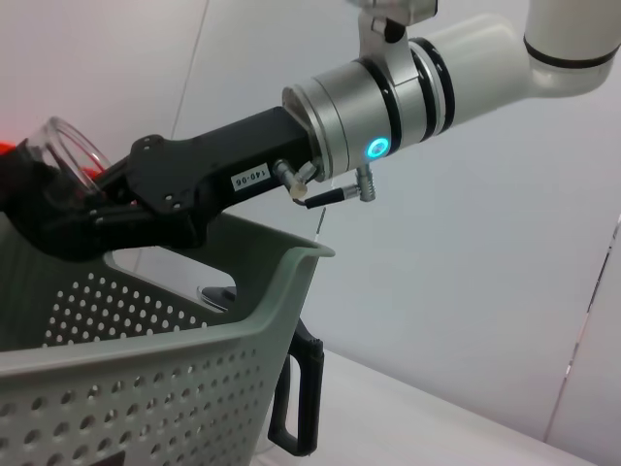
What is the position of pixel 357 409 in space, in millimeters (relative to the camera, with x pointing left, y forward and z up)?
(-61, 679, -197)

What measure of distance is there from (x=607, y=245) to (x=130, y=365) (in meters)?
0.71

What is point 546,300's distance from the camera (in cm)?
78.4

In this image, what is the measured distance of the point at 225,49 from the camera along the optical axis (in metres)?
0.91

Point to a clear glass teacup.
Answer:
(67, 154)

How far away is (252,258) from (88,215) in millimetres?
106

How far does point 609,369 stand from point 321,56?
1.851ft

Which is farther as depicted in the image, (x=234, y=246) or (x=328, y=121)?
(x=234, y=246)

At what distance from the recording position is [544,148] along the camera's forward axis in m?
0.79

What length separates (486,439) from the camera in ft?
2.31

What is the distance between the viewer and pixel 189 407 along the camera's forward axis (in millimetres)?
243

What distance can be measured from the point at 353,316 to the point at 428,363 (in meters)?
0.13

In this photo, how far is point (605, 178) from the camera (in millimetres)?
762

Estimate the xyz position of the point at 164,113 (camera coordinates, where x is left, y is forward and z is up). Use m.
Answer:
(0.206, 0.874, 0.183)

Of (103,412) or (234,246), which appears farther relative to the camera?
(234,246)

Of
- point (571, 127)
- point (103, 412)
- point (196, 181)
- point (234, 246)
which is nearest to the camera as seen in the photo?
point (103, 412)

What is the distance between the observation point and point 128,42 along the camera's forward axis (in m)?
0.79

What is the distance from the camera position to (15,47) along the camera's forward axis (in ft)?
2.25
